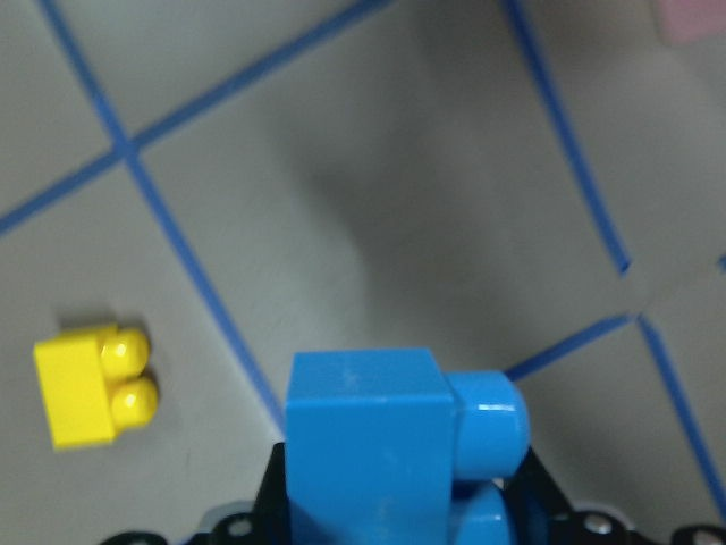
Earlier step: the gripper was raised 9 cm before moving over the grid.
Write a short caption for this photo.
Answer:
Robot gripper above a taped grid
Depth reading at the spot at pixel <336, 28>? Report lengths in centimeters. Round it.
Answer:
approximately 31 cm
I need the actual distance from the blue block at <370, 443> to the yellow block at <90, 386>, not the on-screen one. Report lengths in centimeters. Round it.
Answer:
approximately 26 cm
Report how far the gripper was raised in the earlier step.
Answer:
9 cm
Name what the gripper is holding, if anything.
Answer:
a blue toy block
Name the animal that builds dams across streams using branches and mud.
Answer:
beaver
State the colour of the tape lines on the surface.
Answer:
The tape lines are blue.
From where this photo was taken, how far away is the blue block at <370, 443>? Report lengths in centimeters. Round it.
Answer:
approximately 11 cm
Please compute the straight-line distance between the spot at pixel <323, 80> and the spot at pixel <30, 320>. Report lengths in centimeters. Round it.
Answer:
approximately 24 cm
